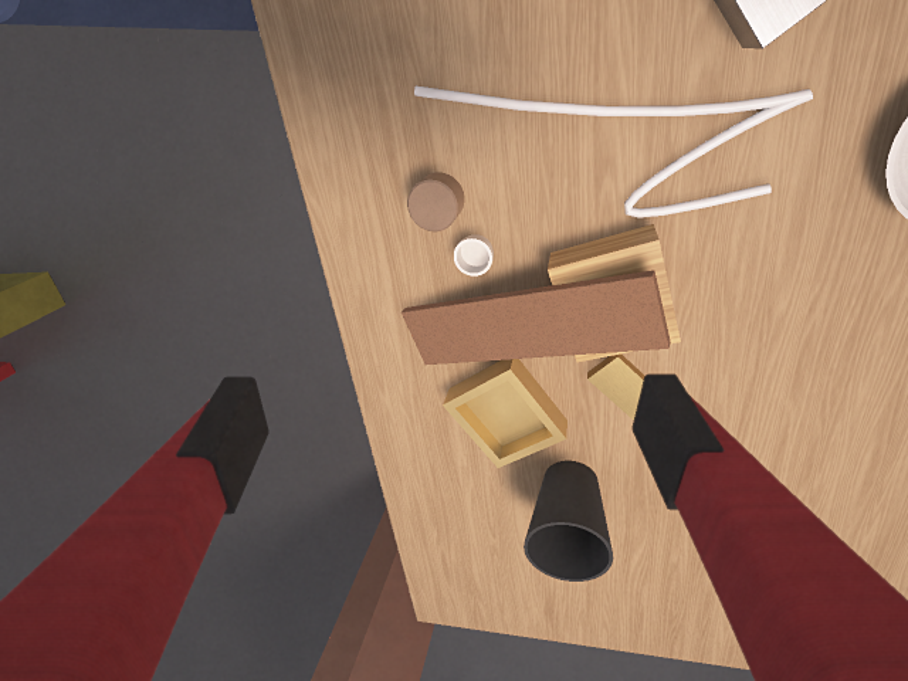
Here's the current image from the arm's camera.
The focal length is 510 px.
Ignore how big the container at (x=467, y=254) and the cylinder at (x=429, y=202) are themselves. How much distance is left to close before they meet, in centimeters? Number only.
1.6
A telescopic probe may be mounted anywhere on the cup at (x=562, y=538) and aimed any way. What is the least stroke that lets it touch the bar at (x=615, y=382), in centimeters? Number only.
7.2
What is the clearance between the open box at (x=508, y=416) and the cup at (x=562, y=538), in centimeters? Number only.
3.5
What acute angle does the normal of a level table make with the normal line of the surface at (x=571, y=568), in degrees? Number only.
82
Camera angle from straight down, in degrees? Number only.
33
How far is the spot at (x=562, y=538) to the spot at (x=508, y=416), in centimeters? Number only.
12.6
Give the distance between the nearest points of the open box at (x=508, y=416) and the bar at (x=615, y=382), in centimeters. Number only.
4.2
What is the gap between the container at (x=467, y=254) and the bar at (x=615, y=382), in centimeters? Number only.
12.5
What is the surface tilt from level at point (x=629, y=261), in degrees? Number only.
0
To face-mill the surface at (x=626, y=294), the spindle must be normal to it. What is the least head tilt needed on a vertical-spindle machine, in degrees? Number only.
15
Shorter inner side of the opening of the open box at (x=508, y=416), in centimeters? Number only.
5.9
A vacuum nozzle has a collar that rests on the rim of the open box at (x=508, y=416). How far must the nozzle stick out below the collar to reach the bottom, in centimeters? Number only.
1.8
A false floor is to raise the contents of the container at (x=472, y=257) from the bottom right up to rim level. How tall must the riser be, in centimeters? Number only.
1.2
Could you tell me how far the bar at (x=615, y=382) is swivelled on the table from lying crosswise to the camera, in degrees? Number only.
40
